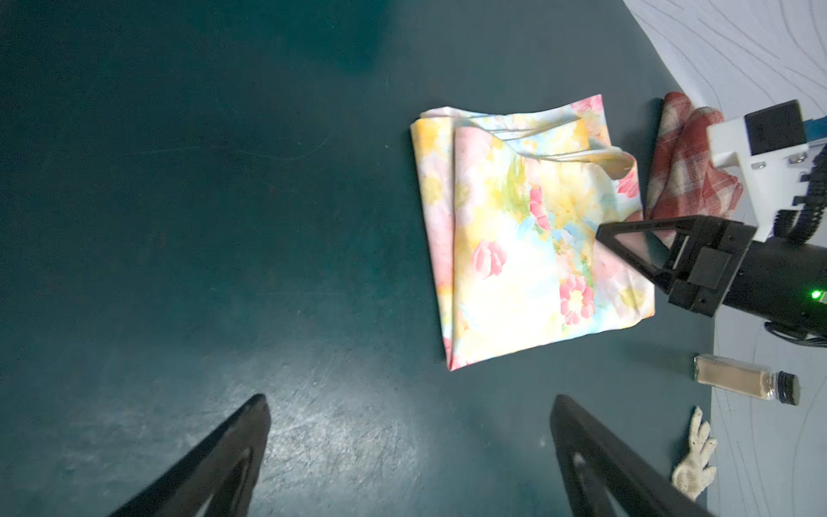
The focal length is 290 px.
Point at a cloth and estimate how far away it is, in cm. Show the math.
Pixel: (526, 176)
Edges: (518, 114), (553, 341)
Size in pixels = √((553 − 518)² + (341 − 114)²) = 230 px
True size ≈ 20.0 cm
Distance = focal length × true size / size in pixels = 290 × 20.0 / 230 = 25.2 cm
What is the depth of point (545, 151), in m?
0.277
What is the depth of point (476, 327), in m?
0.229
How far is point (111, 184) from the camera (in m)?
0.140
